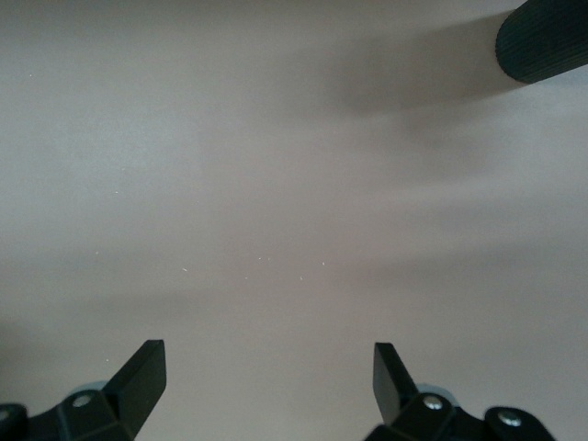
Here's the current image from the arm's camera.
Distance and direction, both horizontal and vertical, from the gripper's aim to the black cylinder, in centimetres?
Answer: 26.9 cm right and 22.3 cm up to line up with the black cylinder.
